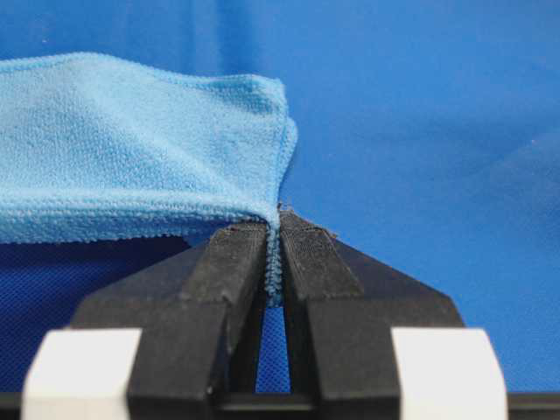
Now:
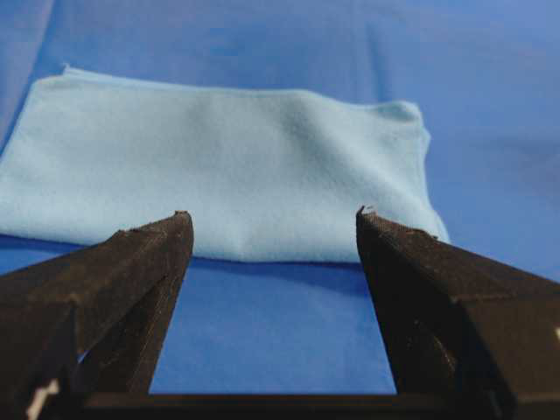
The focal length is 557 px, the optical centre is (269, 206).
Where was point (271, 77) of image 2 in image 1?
[32, 32]
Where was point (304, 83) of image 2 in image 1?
[91, 39]
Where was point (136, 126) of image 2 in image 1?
out of view
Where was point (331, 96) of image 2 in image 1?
[139, 61]
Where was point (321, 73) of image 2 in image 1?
[123, 18]
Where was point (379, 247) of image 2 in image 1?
on the gripper
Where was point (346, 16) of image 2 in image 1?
out of view
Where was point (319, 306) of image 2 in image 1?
out of view
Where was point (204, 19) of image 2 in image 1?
out of view
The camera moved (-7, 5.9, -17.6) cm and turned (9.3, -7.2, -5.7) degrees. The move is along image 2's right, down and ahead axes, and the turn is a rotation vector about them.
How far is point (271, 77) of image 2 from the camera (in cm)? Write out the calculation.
Same point in image 1: (32, 32)
Lens distortion: small
Without the rotation = (32, 32) rotated by (-9.3, 7.2, 5.7) degrees = (130, 115)
Parallax in x = 130 - 271 = -141 px
Pixels from centre = 130 - 269 = -139 px
Depth = (focal length * move right - pixels from centre * move ahead) / parallax = (557 * (-7) - (-139) * (-17.6)) / (-141) = (-3899 - 2446.4) / (-141) = -6345.4 / (-141) = 45.0 cm
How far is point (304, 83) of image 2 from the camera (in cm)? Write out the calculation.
Same point in image 1: (91, 39)
Lens distortion: small
Without the rotation = (91, 39) rotated by (-9.3, 7.2, 5.7) degrees = (182, 125)
Parallax in x = 182 - 304 = -122 px
Pixels from centre = 182 - 269 = -87 px
Depth = (focal length * move right - pixels from centre * move ahead) / parallax = (557 * (-7) - (-87) * (-17.6)) / (-122) = (-3899 - 1531.2) / (-122) = -5430.2 / (-122) = 44.5 cm
